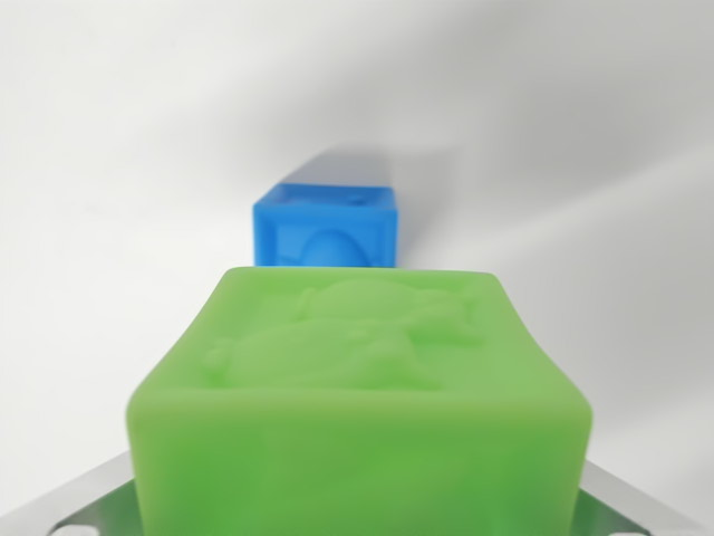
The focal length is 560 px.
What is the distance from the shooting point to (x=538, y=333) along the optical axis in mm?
280

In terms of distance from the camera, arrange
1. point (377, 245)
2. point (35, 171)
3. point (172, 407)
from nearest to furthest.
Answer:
point (172, 407) → point (377, 245) → point (35, 171)

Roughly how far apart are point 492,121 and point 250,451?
212mm

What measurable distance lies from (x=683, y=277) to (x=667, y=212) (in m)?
0.03

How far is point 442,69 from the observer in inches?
9.60

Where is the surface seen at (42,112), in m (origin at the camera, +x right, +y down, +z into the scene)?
(-0.143, -0.070, 0.252)

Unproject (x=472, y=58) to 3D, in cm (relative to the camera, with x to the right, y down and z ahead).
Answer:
(4.5, -9.0, 24.2)

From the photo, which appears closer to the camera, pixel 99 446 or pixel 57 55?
pixel 57 55

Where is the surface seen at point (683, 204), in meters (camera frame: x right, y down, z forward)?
(0.145, -0.030, 0.260)

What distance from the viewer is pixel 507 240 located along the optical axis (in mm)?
266

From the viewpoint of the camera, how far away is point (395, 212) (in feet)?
0.69

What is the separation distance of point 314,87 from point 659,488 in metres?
0.27

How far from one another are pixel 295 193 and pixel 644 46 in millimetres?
160

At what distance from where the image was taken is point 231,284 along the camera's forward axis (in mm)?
98

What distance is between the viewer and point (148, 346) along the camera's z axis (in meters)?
0.29

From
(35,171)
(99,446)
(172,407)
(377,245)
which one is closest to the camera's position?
(172,407)

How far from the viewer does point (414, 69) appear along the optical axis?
24.4 cm

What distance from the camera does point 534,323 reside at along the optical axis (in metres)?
0.28

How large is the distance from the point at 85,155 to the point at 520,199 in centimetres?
19.9

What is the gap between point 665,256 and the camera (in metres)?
0.27

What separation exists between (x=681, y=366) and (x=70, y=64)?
0.32 metres

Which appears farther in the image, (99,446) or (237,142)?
(99,446)

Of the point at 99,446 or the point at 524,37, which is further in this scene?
the point at 99,446
